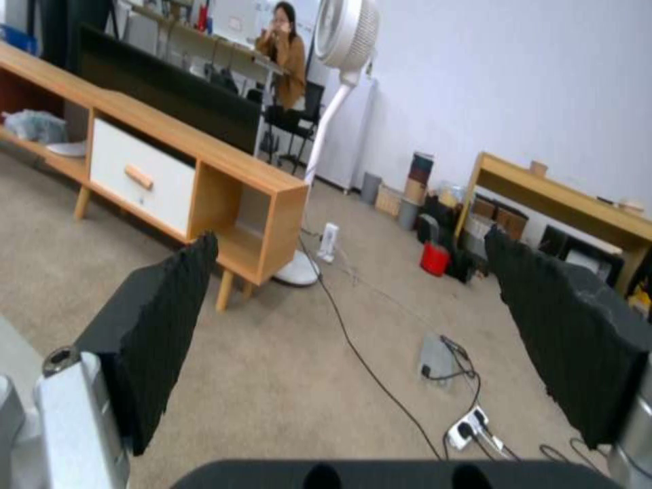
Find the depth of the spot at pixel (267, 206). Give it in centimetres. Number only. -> 140.1
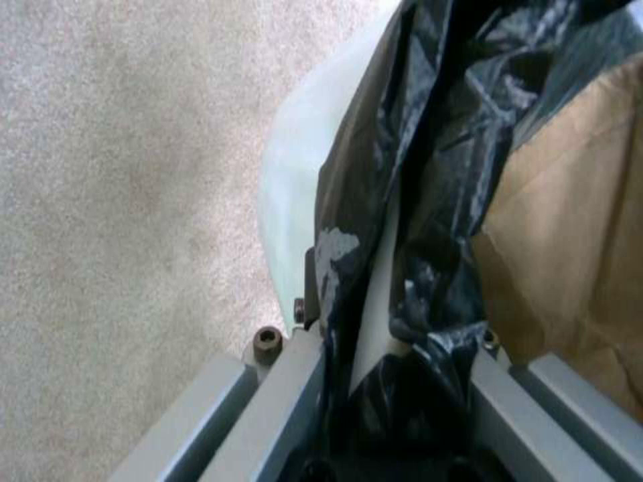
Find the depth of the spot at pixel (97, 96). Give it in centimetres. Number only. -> 32.3
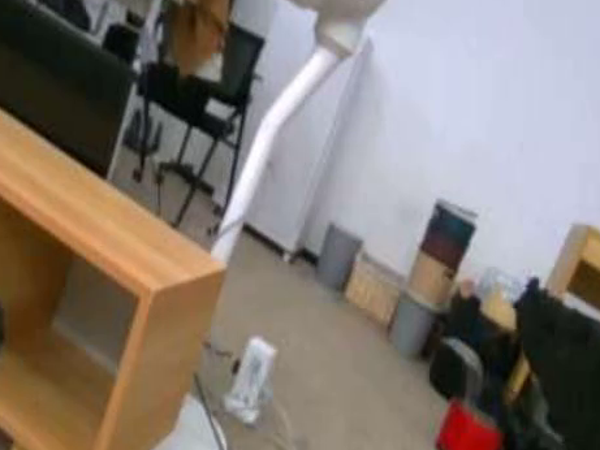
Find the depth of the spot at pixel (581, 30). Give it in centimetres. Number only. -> 382.5
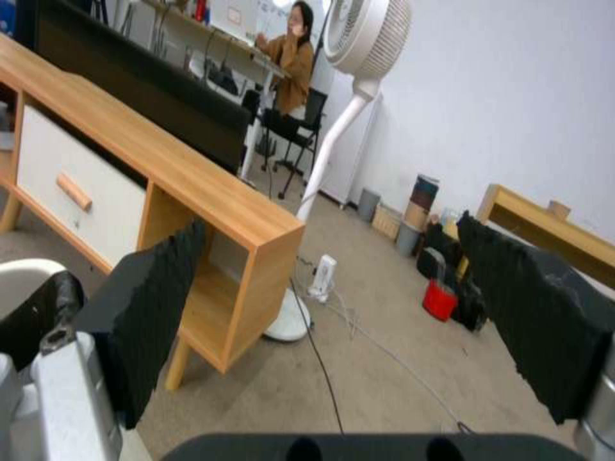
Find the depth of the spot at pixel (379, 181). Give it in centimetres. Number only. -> 381.0
